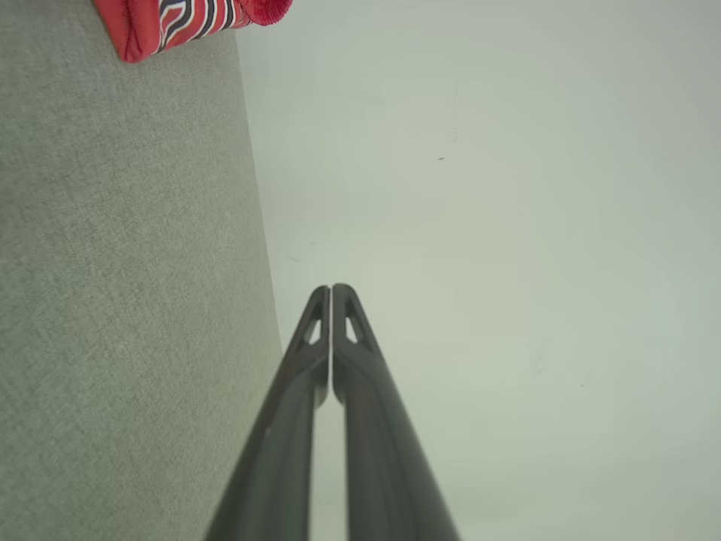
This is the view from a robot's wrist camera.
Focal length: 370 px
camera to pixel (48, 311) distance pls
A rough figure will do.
13 centimeters
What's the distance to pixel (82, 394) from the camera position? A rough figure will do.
15 centimeters
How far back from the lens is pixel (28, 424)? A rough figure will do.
13 centimeters
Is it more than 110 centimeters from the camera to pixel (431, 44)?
No
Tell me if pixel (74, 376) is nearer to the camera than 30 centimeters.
Yes
